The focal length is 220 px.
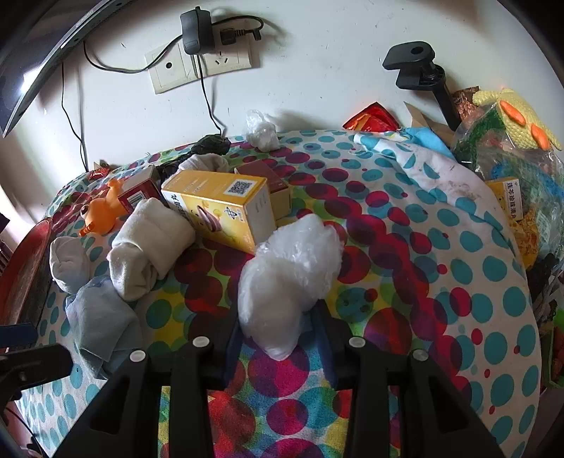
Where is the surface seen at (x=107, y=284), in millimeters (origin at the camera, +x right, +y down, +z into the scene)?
(-140, 34, 135)

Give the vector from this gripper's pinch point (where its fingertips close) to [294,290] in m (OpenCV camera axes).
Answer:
(0.007, -0.015, -0.029)

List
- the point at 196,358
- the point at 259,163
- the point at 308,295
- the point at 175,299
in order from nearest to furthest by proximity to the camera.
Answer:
the point at 196,358 → the point at 308,295 → the point at 175,299 → the point at 259,163

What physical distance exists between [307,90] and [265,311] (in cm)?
31.9

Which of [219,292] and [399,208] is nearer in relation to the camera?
[219,292]

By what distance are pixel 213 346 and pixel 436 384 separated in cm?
8.4

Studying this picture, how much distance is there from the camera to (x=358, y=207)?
7.17 inches

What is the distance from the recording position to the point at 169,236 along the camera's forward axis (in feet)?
0.487

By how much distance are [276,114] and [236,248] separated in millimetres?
251

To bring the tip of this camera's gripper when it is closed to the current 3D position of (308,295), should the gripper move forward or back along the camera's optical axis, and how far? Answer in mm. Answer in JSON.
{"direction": "back", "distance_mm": 29}

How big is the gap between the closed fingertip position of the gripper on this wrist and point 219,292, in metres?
0.045

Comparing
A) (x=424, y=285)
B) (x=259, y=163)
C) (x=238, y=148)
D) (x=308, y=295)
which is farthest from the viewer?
(x=238, y=148)

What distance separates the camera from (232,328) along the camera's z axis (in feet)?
0.286

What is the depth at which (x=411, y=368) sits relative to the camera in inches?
2.22

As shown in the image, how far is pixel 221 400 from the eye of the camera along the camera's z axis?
97mm

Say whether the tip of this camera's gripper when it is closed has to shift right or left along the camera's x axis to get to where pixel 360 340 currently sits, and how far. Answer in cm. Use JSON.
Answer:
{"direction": "right", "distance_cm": 3.2}

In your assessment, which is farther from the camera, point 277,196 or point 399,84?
point 399,84

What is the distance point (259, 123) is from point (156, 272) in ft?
0.743

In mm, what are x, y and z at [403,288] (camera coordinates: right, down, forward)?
(85, 30, 126)

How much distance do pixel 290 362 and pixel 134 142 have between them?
0.456m

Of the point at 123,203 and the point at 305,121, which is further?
the point at 305,121

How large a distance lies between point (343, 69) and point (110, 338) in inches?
15.64

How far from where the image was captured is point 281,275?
10.1 centimetres

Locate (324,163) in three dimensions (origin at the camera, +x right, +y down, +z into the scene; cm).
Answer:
(5.5, -9.4, 23.8)

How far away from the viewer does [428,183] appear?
182 millimetres

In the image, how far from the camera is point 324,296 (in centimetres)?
10.3

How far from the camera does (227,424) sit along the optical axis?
87 millimetres
